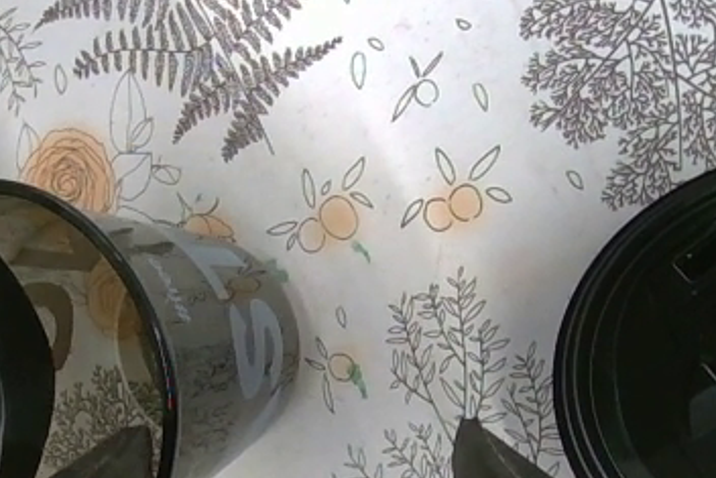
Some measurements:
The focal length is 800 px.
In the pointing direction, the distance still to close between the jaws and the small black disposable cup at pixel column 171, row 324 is 0.025 m.
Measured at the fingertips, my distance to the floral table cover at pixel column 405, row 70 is 0.118 m.
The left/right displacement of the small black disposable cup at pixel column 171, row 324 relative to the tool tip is 0.027 m left.
